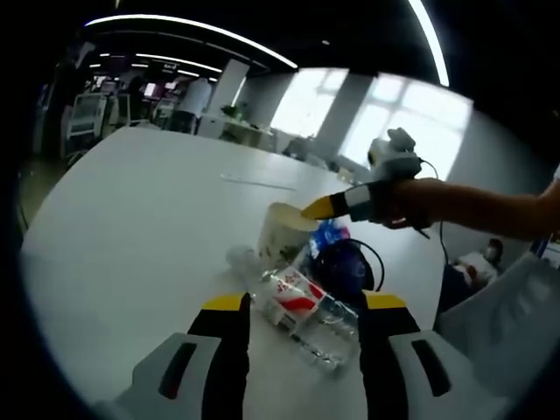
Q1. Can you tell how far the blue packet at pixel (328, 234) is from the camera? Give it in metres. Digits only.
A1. 0.334

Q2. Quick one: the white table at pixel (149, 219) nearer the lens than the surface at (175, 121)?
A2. yes

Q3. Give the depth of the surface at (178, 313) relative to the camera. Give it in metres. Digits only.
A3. 0.129

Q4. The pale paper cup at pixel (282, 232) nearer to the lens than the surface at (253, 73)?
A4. yes

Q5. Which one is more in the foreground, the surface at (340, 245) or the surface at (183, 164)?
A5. surface at (340, 245)

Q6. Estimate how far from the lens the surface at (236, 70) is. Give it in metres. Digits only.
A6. 3.981

